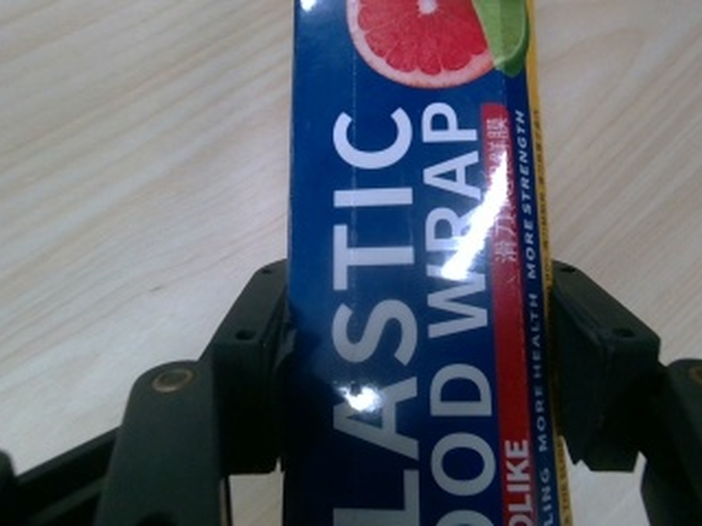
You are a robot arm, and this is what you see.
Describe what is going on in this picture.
A blue box of plastic food wrap sits between the two dark jaws of a gripper. The box has large white lettering, a red stripe and a picture of cut citrus fruit. Behind it is a pale surface with a wood grain pattern.

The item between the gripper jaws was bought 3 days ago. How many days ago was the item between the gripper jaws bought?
It was bought 3 days ago.

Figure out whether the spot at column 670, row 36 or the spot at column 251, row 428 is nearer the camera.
spot at column 251, row 428

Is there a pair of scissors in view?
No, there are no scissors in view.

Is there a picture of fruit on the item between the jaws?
Yes, there is.

